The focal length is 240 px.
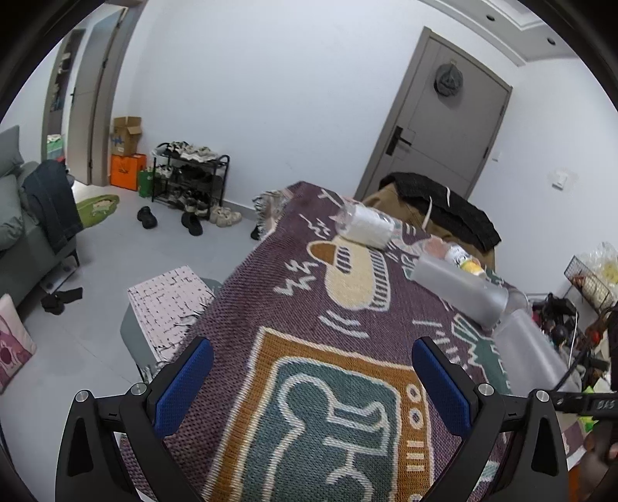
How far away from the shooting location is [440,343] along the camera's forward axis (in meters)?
0.289

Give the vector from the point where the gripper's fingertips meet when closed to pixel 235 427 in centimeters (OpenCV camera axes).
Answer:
(-5.4, 7.9, 0.6)

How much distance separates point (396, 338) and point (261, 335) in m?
0.165

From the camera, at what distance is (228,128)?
156.1 centimetres

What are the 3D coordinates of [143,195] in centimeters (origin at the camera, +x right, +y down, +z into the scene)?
(-153.4, -66.8, 170.4)

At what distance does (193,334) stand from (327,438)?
134 mm

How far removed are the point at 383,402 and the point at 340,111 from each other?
1774 millimetres

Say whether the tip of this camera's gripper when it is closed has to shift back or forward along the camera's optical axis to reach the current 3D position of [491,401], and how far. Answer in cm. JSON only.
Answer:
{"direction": "back", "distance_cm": 7.5}

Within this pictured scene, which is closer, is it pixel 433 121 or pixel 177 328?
pixel 177 328

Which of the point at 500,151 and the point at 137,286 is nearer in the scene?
the point at 137,286

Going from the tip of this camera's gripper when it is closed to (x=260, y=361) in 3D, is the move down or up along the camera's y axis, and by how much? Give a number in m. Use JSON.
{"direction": "down", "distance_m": 0.046}

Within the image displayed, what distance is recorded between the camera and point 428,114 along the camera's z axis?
1.334m

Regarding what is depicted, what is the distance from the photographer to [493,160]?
1.322 metres

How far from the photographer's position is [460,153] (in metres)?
1.448

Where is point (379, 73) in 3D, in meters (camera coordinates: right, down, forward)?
(0.486, -1.393, 1.228)

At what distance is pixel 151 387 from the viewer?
6.3 cm

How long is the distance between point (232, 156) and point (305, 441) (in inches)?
77.25

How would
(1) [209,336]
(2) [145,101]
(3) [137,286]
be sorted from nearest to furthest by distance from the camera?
(1) [209,336] < (3) [137,286] < (2) [145,101]

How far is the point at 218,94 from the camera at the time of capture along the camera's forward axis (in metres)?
1.394

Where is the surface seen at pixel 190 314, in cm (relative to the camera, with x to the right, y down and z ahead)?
(-31.6, 12.0, 55.9)

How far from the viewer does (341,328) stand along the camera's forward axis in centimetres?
25.8

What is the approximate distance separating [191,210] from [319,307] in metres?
1.739

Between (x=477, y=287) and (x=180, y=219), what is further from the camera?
(x=180, y=219)

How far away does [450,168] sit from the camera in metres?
1.534

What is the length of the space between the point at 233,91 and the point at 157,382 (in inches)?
78.62

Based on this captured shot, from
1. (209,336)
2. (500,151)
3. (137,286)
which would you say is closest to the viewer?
(209,336)

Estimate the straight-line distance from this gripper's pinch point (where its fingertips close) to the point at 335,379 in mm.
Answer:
99
